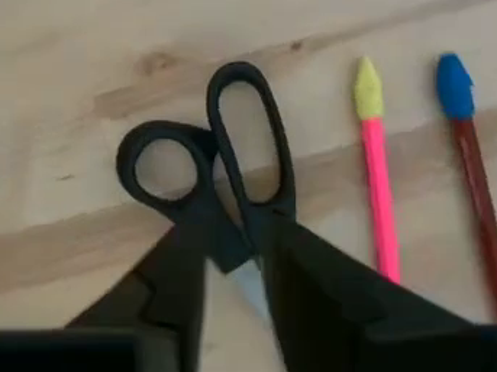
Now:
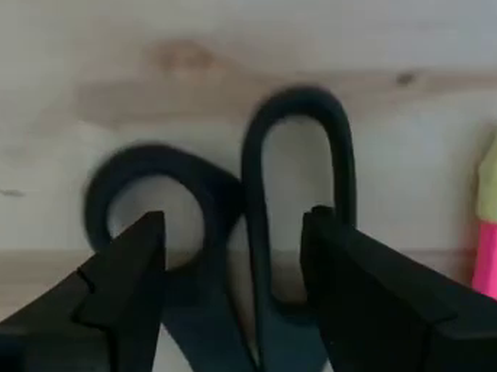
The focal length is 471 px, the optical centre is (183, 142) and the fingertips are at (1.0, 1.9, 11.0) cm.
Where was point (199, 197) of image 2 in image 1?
[188, 147]
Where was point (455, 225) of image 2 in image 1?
[349, 127]
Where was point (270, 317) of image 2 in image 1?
[249, 212]
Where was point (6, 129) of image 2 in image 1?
[53, 136]
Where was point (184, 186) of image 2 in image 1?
[177, 141]
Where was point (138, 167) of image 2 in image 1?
[146, 137]
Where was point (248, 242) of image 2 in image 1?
[226, 170]
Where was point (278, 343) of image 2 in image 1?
[259, 231]
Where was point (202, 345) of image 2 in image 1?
[212, 243]
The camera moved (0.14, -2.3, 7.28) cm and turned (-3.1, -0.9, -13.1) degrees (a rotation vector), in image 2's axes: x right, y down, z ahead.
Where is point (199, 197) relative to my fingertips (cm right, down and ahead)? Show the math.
Same point in image 1: (188, 147)
Lens distortion: small
With the camera's turn undone = (188, 147) rotated by (3.1, 0.9, 13.1) degrees = (197, 124)
Shift in y = 124 − 197 = -73 px
Pixels from centre = 124 − 142 = -18 px
Depth = (focal length × move down − pixels from centre × move ahead) ÷ shift = (471 × (-2.3) − (-18) × 7.28) ÷ (-73) = (-1083.3 − (-131.04)) ÷ (-73) = -952.26 ÷ (-73) = 13.0 cm
Right of the camera = (x − centre x) × depth ÷ focal length = (199 − 183) × 13.0 ÷ 471 = 0.4 cm
Down from the camera = (y − centre y) × depth ÷ focal length = (197 − 142) × 13.0 ÷ 471 = 1.5 cm
From the fingertips = (right, down, depth) − fingertips = (0.4, 1.5, 13.0) − (1.0, 1.9, 11.0) = (-0.6, -0.4, 2.0) cm
Between the fingers? no
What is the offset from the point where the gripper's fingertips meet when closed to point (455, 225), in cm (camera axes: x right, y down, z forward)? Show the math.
Same point in image 1: (349, 127)
Lens distortion: small
With the camera's turn undone = (349, 127) rotated by (3.1, 0.9, 13.1) degrees = (359, 141)
Shift in x = 359 − 455 = -96 px
Pixels from centre = 359 − 183 = 176 px
Depth = (focal length × move right − pixels from centre × move ahead) ÷ shift = (471 × 0.14 − 176 × 7.28) ÷ (-96) = (65.94 − 1281.28) ÷ (-96) = -1215.34 ÷ (-96) = 12.7 cm
Right of the camera = (x − centre x) × depth ÷ focal length = (455 − 183) × 12.7 ÷ 471 = 7.3 cm
Down from the camera = (y − centre y) × depth ÷ focal length = (225 − 142) × 12.7 ÷ 471 = 2.2 cm
From the fingertips = (right, down, depth) − fingertips = (7.3, 2.2, 12.7) − (1.0, 1.9, 11.0) = (6.3, 0.3, 1.7) cm
Between the fingers? no
